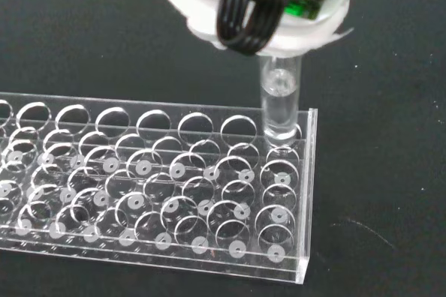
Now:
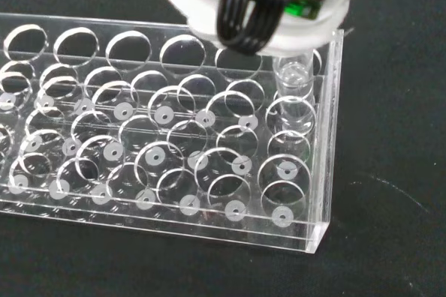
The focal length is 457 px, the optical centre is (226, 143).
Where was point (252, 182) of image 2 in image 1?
[251, 225]
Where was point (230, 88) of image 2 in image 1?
[232, 150]
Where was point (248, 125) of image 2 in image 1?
[246, 178]
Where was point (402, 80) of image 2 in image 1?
[370, 139]
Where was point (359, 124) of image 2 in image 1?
[337, 175]
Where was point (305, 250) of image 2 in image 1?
[295, 281]
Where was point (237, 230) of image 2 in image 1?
[239, 265]
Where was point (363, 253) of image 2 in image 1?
[342, 282]
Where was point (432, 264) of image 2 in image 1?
[398, 291]
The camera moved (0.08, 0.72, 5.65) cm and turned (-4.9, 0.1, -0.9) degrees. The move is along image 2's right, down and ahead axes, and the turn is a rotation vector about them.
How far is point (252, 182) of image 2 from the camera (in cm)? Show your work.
Same point in image 1: (251, 225)
Lens distortion: small
Corrected for the turn = (251, 225) rotated by (4.9, -0.1, 0.9) degrees = (249, 186)
Disparity in y = 186 - 182 = 4 px, too small to triangulate
Depth by eye: about 23.7 cm
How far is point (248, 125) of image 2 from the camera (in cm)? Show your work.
Same point in image 1: (246, 178)
Lens distortion: small
Corrected for the turn = (246, 178) rotated by (4.9, -0.1, 0.9) degrees = (245, 139)
Disparity in y = 139 - 125 = 14 px
Pixels from centre = 139 - 143 = -4 px
Depth = (focal length * move down - pixels from centre * move ahead) / disparity = (457 * 0.72 - (-4) * 5.65) / 14 = (329.04 - (-22.6)) / 14 = 351.64 / 14 = 25.1 cm
